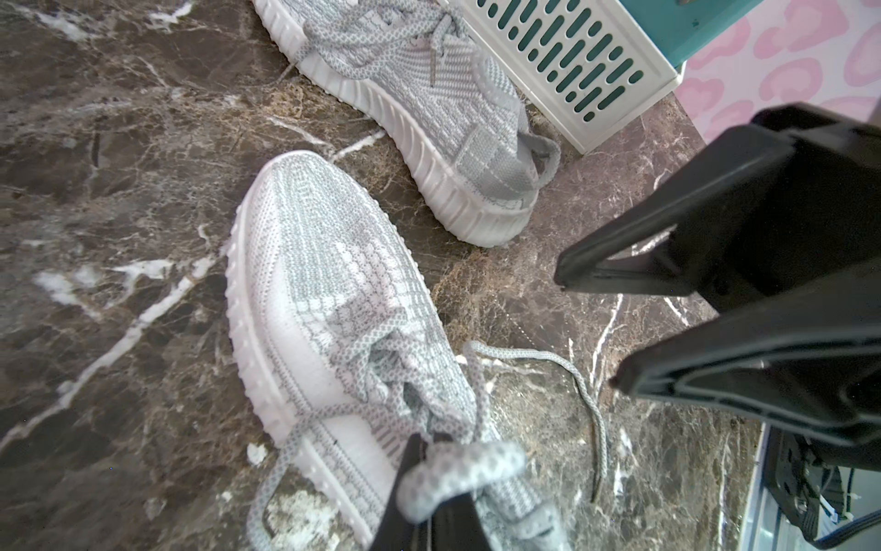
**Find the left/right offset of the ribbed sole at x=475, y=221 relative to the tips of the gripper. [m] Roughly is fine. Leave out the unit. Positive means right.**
+0.03

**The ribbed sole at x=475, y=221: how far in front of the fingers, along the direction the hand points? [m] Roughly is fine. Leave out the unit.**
0.12

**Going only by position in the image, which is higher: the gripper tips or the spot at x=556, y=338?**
the spot at x=556, y=338

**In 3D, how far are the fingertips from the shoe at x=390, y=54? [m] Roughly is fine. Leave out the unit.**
0.17

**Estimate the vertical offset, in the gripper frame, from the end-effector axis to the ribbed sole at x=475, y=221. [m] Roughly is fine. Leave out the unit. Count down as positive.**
-0.03

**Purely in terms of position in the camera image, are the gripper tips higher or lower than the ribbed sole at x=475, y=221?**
lower

